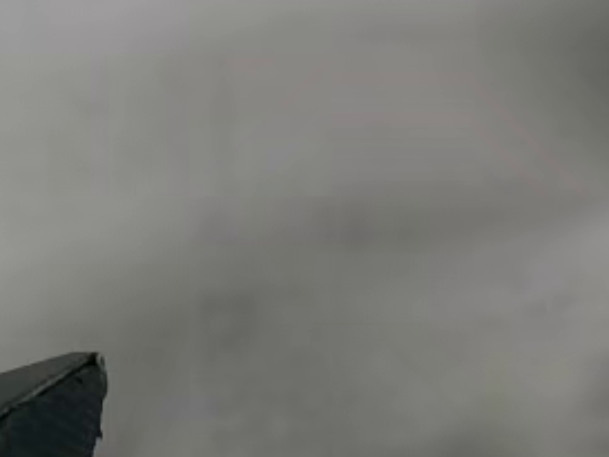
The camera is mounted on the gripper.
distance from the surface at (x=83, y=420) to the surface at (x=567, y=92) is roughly 11 cm
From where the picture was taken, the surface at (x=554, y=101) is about 16 cm away.
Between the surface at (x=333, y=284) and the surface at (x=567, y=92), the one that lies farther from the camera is the surface at (x=567, y=92).
